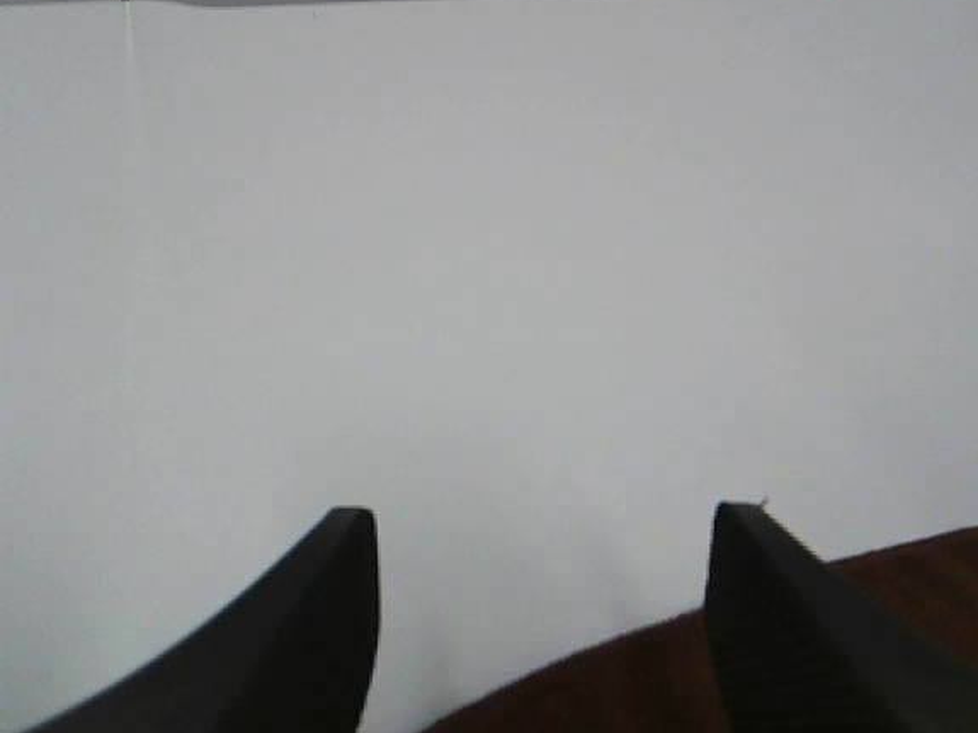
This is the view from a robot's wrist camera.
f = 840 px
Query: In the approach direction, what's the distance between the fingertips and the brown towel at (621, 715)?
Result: 75 millimeters
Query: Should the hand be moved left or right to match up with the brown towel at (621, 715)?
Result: right
